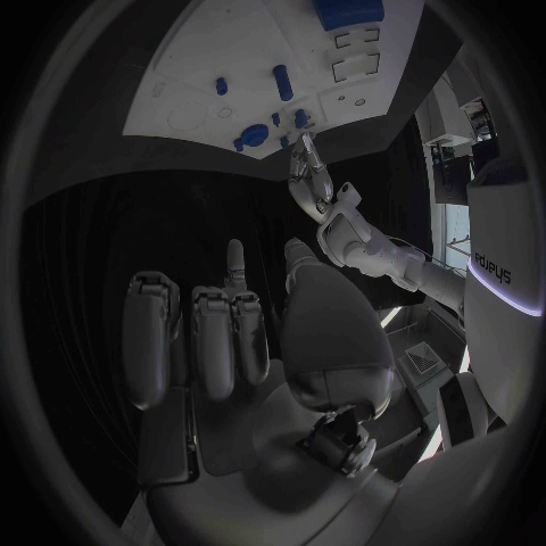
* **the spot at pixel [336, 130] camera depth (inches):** 13
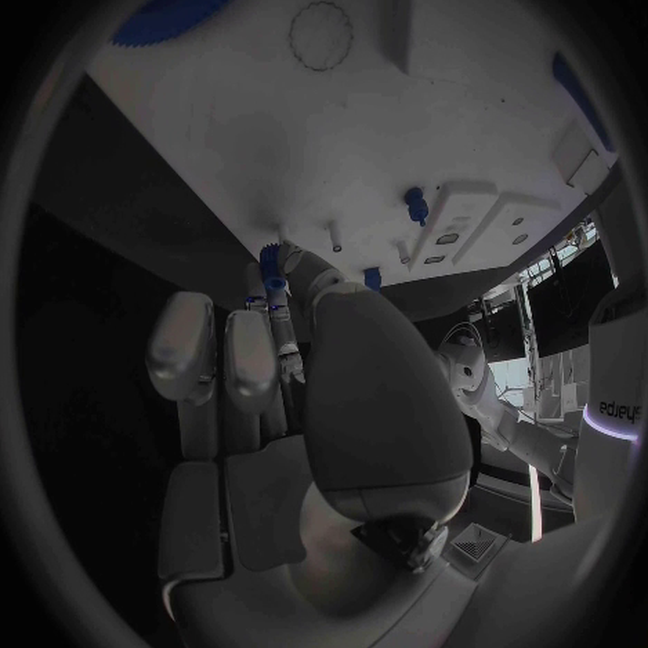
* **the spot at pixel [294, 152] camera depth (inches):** 3
